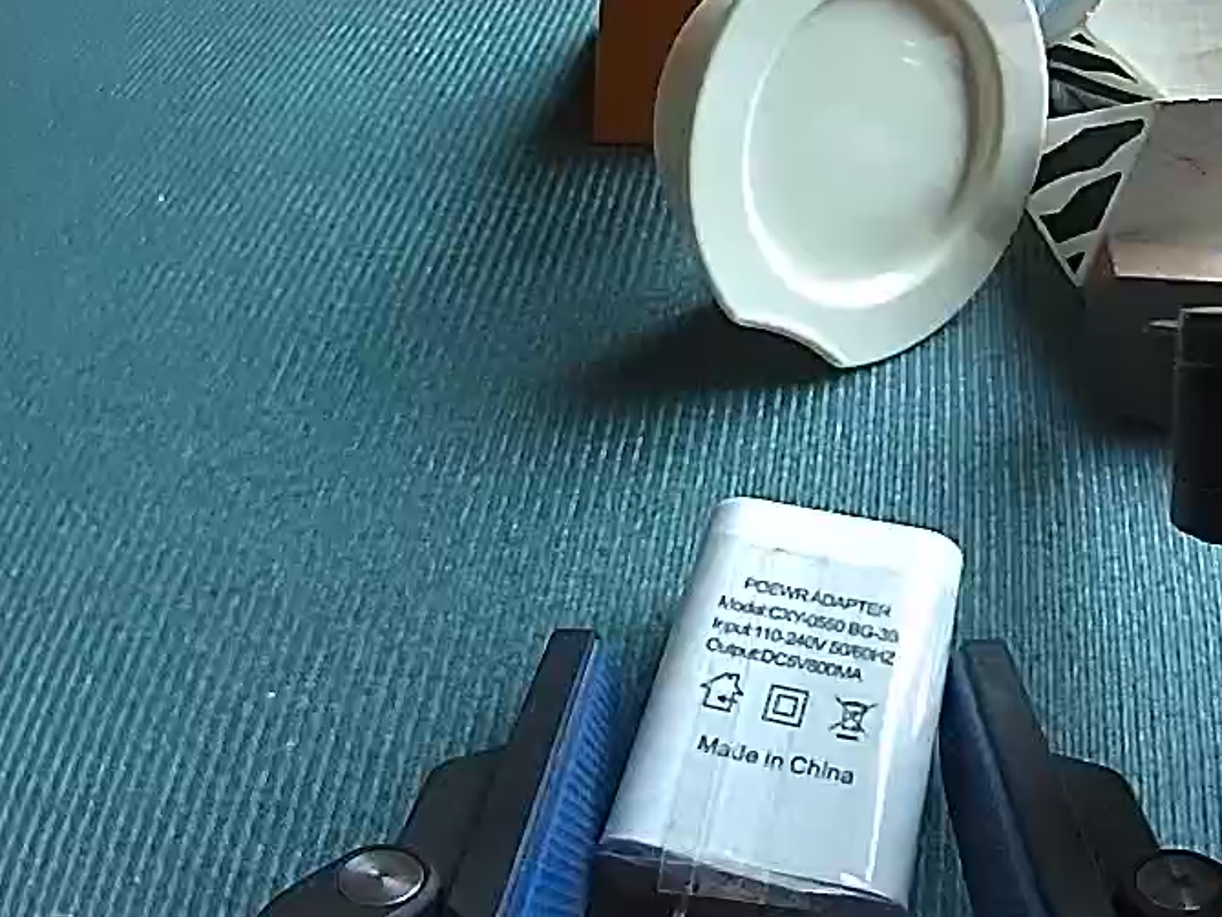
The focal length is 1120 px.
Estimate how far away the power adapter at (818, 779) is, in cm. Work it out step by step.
Physical size ≈ 2.8 cm
Edges: (637, 743), (923, 801)
Size in the image = √((923 - 637)² + (801 - 743)²) = 292 px
Depth = focal length × physical size / size in the image = 1120 × 2.8 / 292 = 10.7 cm
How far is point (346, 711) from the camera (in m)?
0.120
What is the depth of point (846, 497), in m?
0.149
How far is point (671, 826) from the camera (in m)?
0.096
